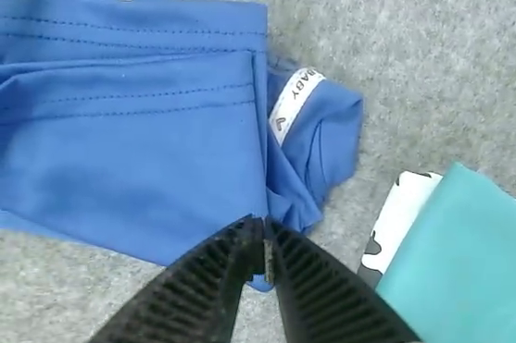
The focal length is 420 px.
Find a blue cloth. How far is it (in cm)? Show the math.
Position in the image: (138, 145)
Opposite edges: (137, 257), (193, 0)
Apparent size = √((193 - 137)² + (257 - 0)²) = 263 px
Actual size ≈ 10.6 cm
Distance from the camera = focal length · actual size / apparent size = 420 · 10.6 / 263 = 16.9 cm
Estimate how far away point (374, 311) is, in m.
0.093
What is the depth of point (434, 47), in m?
0.180
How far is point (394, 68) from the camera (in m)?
0.181
